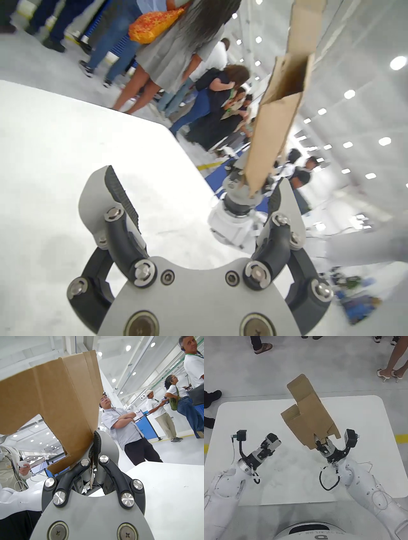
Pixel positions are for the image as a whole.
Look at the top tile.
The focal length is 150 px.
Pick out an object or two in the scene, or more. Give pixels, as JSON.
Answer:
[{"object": "carton", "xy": [277, 127]}]

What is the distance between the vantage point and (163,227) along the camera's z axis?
35.5 cm

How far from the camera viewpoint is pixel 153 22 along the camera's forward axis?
3.638 ft

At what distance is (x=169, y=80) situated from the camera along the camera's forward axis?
1.41 m

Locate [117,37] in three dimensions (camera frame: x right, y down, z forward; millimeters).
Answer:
(-890, -1471, 1569)

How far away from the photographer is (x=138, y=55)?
1243mm

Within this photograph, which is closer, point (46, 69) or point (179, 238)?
point (179, 238)

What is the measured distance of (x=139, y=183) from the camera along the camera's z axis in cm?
38.1

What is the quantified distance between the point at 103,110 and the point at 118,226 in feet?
1.59

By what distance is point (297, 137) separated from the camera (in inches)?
229.47

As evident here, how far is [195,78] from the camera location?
93.46 inches

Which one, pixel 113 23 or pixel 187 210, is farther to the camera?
pixel 113 23

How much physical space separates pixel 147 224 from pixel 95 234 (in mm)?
258

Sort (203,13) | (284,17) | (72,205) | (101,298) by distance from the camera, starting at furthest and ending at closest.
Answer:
(284,17) > (203,13) > (72,205) > (101,298)

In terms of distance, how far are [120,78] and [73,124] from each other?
2.82m

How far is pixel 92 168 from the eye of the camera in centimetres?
29.9

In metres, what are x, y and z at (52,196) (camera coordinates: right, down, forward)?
(-0.217, 0.037, 0.214)

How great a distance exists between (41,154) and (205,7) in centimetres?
155.2
